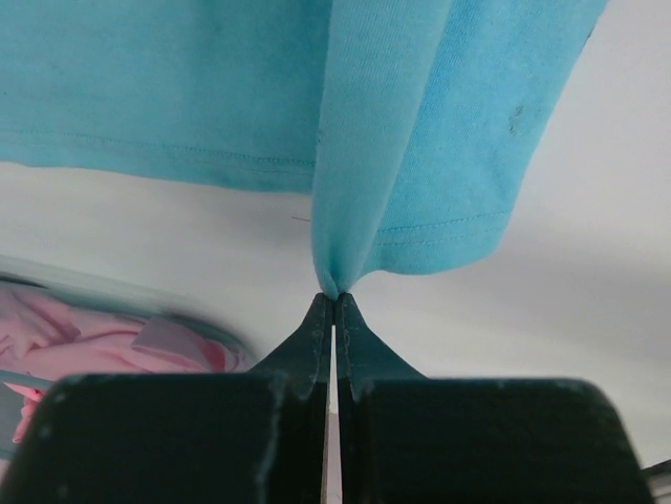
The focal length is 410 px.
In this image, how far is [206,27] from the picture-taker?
5.31 inches

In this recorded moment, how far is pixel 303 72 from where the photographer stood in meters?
0.141

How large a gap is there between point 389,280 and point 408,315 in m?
0.034

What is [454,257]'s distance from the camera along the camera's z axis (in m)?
0.165

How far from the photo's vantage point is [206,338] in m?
0.284

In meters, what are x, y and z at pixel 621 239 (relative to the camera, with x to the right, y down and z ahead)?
(0.122, -0.007, 0.176)

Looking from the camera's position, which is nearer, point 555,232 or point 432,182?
point 432,182

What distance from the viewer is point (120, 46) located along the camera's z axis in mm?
144

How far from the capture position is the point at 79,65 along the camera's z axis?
0.154 metres

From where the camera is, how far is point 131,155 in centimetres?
18.4

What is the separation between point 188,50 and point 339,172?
0.073 metres

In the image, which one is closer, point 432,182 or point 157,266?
point 432,182

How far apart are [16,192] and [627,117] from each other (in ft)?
0.940

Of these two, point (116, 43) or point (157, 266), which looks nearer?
point (116, 43)

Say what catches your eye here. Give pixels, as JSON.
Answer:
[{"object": "teal cloth", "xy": [419, 126]}]

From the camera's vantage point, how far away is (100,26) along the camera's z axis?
0.463ft

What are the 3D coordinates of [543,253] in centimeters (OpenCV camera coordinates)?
(9.5, -0.1, 19.0)

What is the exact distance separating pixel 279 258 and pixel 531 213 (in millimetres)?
127
